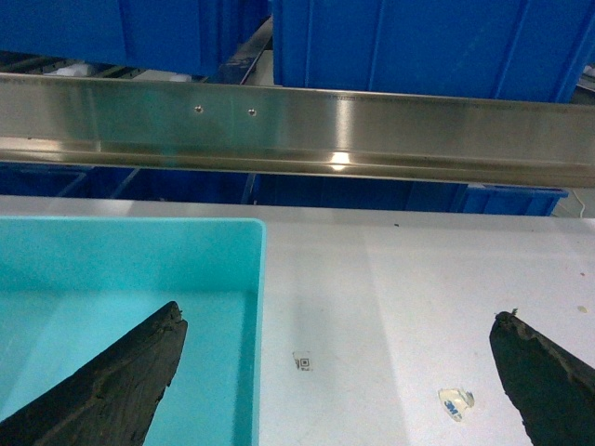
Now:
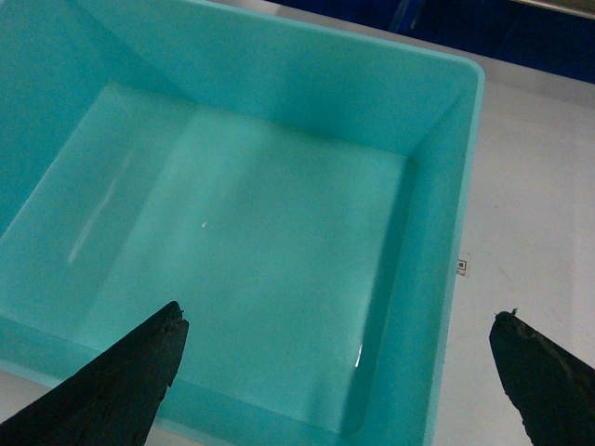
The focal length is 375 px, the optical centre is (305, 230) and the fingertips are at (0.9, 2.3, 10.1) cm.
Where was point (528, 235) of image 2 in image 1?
[349, 323]
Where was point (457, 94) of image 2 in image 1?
[255, 240]
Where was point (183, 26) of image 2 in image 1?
[44, 236]
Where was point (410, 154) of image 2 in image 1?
[247, 288]
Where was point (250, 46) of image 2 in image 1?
[105, 240]
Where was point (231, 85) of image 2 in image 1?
[95, 270]
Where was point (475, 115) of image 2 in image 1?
[262, 250]
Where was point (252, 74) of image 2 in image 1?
[112, 259]
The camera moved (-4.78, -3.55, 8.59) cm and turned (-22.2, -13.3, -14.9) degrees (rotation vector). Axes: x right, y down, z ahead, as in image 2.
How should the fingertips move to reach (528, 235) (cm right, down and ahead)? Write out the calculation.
In image 1: (349, 323)
Lens distortion: small
With the camera's turn undone = (349, 323) rotated by (22.2, 13.3, 14.9) degrees = (432, 198)
Parallax in x = 432 - 528 = -96 px
Pixels from centre = 432 - 305 = 127 px
Depth = (focal length × move right - pixels from centre × move ahead) / parallax = (375 × (-4.78) - 127 × 8.59) / (-96) = (-1792.5 - 1090.93) / (-96) = -2883.43 / (-96) = 30.0 cm
Right of the camera ≈ 18.0 cm
Down from the camera ≈ 0.4 cm
From the fingertips = (right, down, depth) - fingertips = (18.0, 0.4, 30.0) - (0.9, 2.3, 10.1) = (17.1, -1.9, 19.9) cm
If I closed now, would that point be between the fingertips? no
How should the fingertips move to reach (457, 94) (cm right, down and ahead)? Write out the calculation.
In image 1: (255, 240)
Lens distortion: small
With the camera's turn undone = (255, 240) rotated by (22.2, 13.3, 14.9) degrees = (361, 87)
Parallax in x = 361 - 457 = -96 px
Pixels from centre = 361 - 305 = 56 px
Depth = (focal length × move right - pixels from centre × move ahead) / parallax = (375 × (-4.78) - 56 × 8.59) / (-96) = (-1792.5 - 481.04) / (-96) = -2273.54 / (-96) = 23.7 cm
Right of the camera = (x - centre x) × depth / focal length = (457 - 305) × 23.7 / 375 = 9.6 cm
Down from the camera = (y - centre y) × depth / focal length = (94 - 230) × 23.7 / 375 = -8.6 cm
From the fingertips = (right, down, depth) - fingertips = (9.6, -8.6, 23.7) - (0.9, 2.3, 10.1) = (8.7, -10.9, 13.6) cm
If I closed now, would that point be between the fingertips? no
